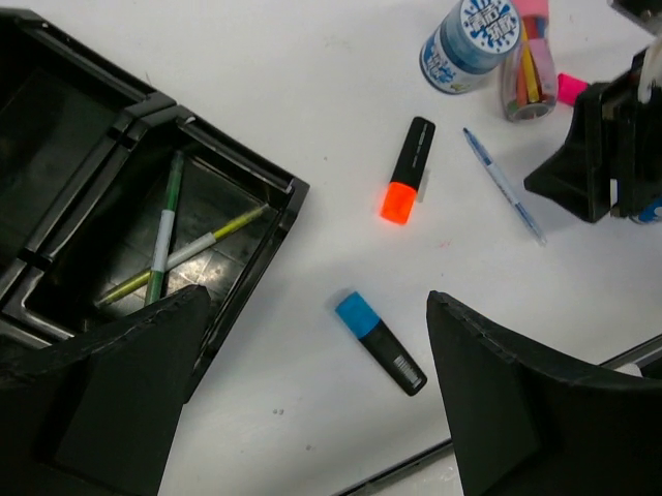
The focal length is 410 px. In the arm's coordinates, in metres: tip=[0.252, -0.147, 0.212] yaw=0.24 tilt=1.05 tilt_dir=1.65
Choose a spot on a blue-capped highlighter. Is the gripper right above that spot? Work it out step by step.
Blue-capped highlighter: pixel (359, 317)
Going straight down, the gripper lands at: (261, 304)
Gap right in the picture ≈ 0.082 m
Gap up in the picture ≈ -0.011 m
Picture right, in the arm's axes = (cos(yaw), sin(yaw)) = (cos(0.24), sin(0.24)) = (0.971, 0.238)
Picture up, in the arm's axes = (-sin(yaw), cos(yaw)) = (-0.238, 0.971)
Move = gap right * picture right + gap up * picture up = 0.082 * (0.971, 0.238) + (-0.011) * (-0.238, 0.971) = (0.082, 0.009) m
Goal = tip + move = (0.252, -0.147) + (0.082, 0.009) = (0.334, -0.138) m
Length of the move = sqrt(0.082^2 + 0.009^2) = 0.082 m
Lined up (within 0.02 m)? 0.082 >= 0.02, so no
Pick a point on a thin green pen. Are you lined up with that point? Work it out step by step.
Thin green pen: pixel (155, 284)
Going straight down, the gripper lands at: (261, 304)
Gap right in the picture ≈ -0.081 m
Gap up in the picture ≈ 0.014 m
Picture right, in the arm's axes = (cos(yaw), sin(yaw)) = (cos(0.24), sin(0.24)) = (0.971, 0.238)
Picture up, in the arm's axes = (-sin(yaw), cos(yaw)) = (-0.238, 0.971)
Move = gap right * picture right + gap up * picture up = -0.081 * (0.971, 0.238) + 0.014 * (-0.238, 0.971) = (-0.082, -0.006) m
Goal = tip + move = (0.252, -0.147) + (-0.082, -0.006) = (0.170, -0.153) m
Length of the move = sqrt((-0.082)^2 + (-0.006)^2) = 0.082 m
Lined up (within 0.02 m)? 0.082 >= 0.02, so no
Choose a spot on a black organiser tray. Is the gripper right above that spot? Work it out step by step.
Black organiser tray: pixel (88, 237)
Going straight down, the gripper lands at: (261, 304)
Gap right in the picture ≈ -0.120 m
Gap up in the picture ≈ 0.042 m
Picture right, in the arm's axes = (cos(yaw), sin(yaw)) = (cos(0.24), sin(0.24)) = (0.971, 0.238)
Picture up, in the arm's axes = (-sin(yaw), cos(yaw)) = (-0.238, 0.971)
Move = gap right * picture right + gap up * picture up = -0.120 * (0.971, 0.238) + 0.042 * (-0.238, 0.971) = (-0.127, 0.012) m
Goal = tip + move = (0.252, -0.147) + (-0.127, 0.012) = (0.125, -0.135) m
Length of the move = sqrt((-0.127)^2 + 0.012^2) = 0.128 m
Lined up (within 0.02 m)? 0.128 >= 0.02, so no
